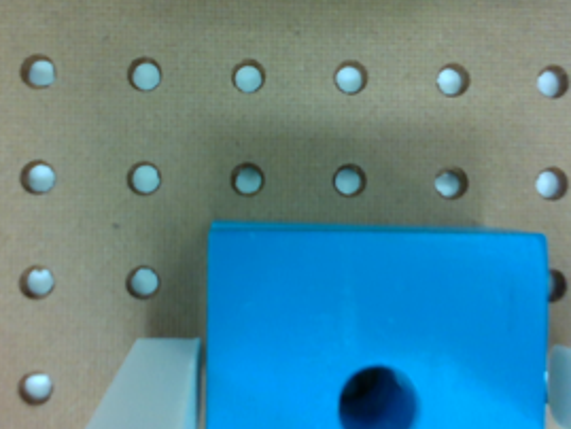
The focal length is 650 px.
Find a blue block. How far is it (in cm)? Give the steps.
Position in the image: (370, 336)
Endpoints: (209, 334), (546, 334)
Apparent size = 546 - 209 = 337 px
Physical size ≈ 6.8 cm
Distance = focal length · physical size / apparent size = 650 · 6.8 / 337 = 13.1 cm
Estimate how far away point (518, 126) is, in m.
0.163
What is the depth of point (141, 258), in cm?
15.9
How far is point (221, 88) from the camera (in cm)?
15.9
